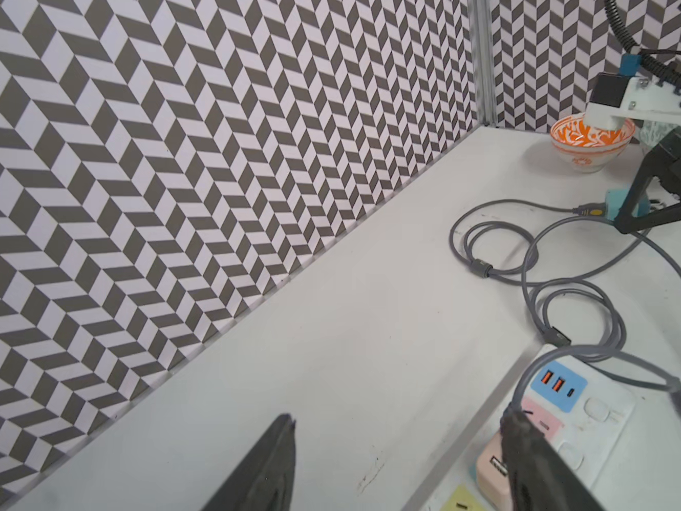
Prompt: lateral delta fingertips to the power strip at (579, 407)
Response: Around 161 mm to the right.

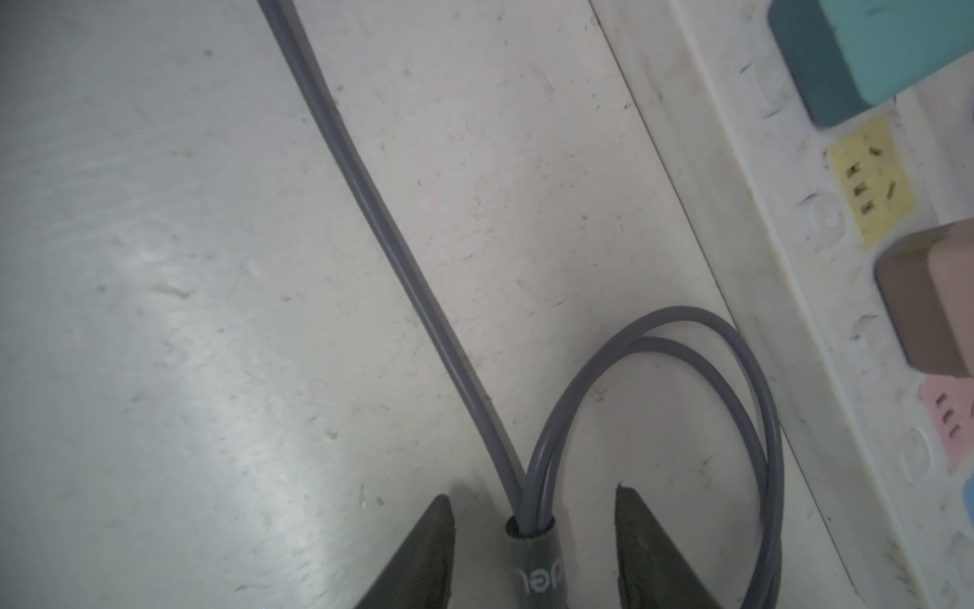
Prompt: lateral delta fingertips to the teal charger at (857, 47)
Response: Around 90 mm to the right.

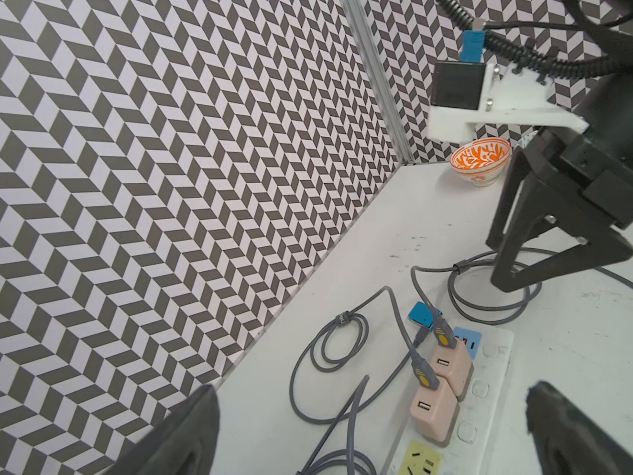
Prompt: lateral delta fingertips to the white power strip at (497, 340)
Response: Around 160 mm to the right.

